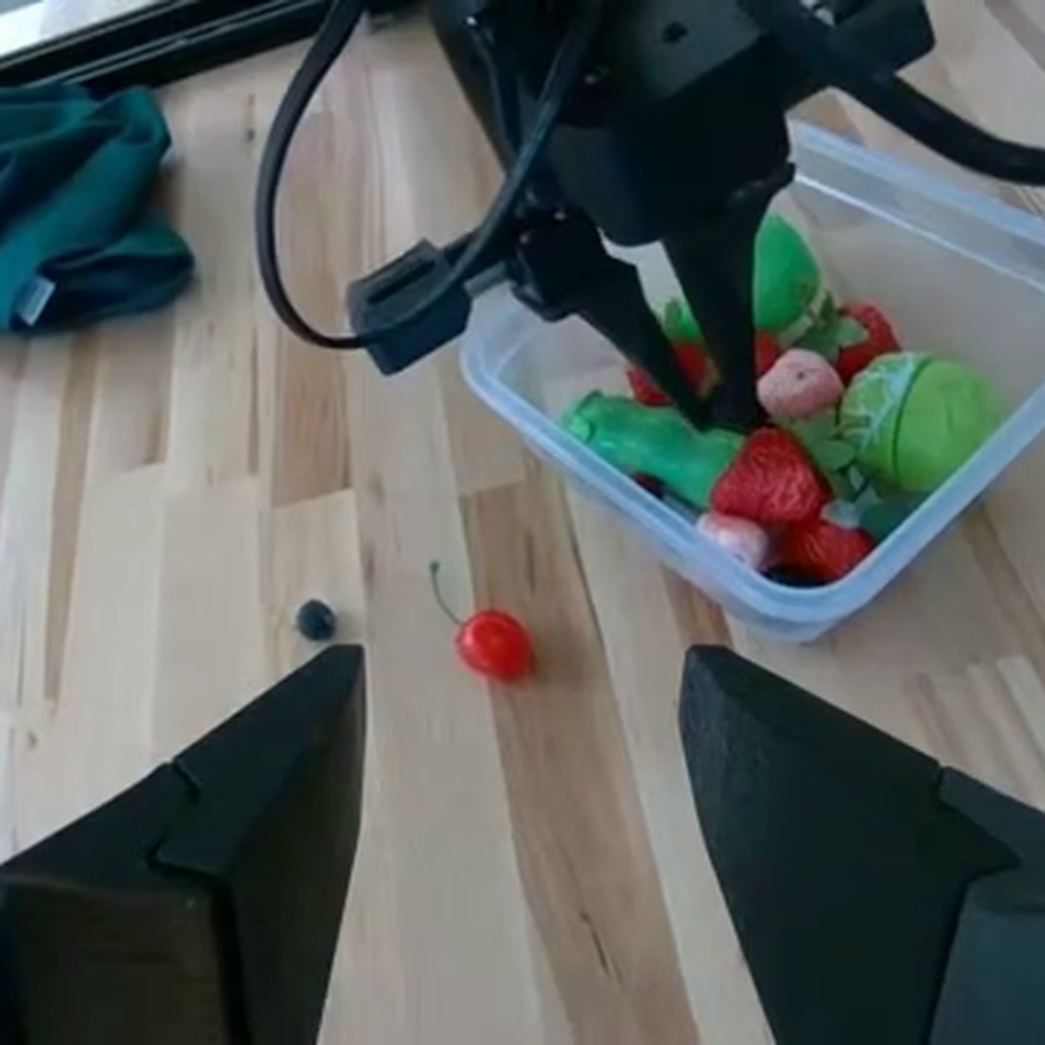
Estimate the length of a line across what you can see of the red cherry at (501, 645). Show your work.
True span ≈ 2.7 cm
Edge pixels: (457, 645), (532, 645)
Span in pixels = 532 − 457 = 75 px
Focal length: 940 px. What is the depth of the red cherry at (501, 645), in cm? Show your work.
Distance from the camera = focal length × true span / span in pixels = 940 × 2.7 / 75 = 33.8 cm
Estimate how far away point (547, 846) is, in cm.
30.7
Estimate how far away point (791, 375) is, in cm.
32.4
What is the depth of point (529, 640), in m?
0.345
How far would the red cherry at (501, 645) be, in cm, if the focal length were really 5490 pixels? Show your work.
Distance from the camera = focal length × true span / span in pixels = 5490 × 2.7 / 75 = 197.6 cm
